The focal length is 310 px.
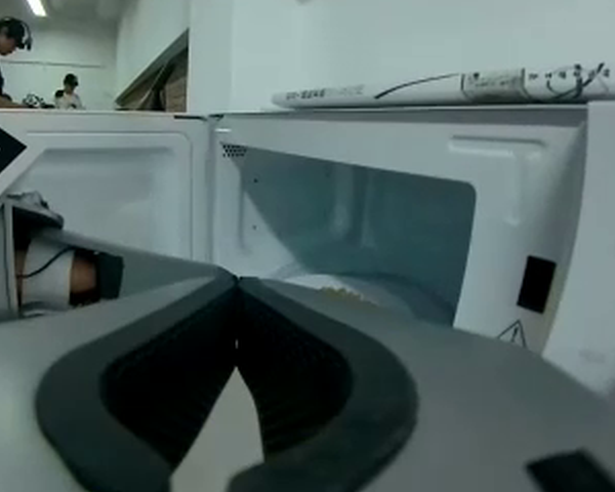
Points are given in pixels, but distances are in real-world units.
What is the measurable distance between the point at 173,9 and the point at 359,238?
5.159 feet

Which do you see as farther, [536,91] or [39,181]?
[39,181]

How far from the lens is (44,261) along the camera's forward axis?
0.111 m

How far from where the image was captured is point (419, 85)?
14.8 centimetres

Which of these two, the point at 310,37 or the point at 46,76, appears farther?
the point at 46,76

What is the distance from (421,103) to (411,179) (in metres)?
0.323

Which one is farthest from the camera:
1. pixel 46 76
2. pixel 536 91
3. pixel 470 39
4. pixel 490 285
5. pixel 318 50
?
pixel 46 76

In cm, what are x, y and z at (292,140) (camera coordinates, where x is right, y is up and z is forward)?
(-1.0, 7.9, 22.6)

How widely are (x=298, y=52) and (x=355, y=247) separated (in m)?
0.504

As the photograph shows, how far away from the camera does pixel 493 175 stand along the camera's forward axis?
0.125m

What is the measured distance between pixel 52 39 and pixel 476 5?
588.9 cm

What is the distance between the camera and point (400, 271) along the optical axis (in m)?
0.502

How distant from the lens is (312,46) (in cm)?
64.5

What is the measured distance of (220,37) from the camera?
628 millimetres

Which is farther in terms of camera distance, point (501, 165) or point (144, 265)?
point (144, 265)

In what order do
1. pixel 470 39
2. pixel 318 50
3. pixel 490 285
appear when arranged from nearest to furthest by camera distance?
pixel 490 285
pixel 470 39
pixel 318 50

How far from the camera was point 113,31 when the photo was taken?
3.598m

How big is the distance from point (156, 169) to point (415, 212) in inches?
14.41

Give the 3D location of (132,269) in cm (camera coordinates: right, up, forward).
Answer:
(-8.3, -1.6, 14.0)

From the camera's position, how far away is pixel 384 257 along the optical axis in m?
0.522

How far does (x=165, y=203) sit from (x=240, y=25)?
511mm

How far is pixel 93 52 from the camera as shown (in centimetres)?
359.5

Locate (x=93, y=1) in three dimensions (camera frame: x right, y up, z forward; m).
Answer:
(-3.395, 3.687, 3.083)
